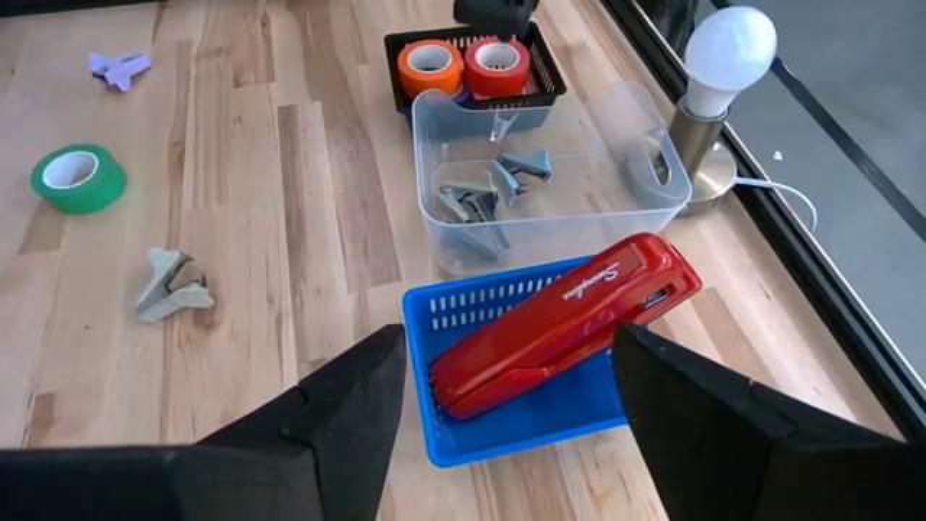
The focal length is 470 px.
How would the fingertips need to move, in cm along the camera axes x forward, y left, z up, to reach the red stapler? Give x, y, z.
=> (15.1, -3.9, -1.9)
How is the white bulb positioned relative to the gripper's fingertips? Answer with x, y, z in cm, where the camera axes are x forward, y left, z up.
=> (22.2, -16.7, 15.0)
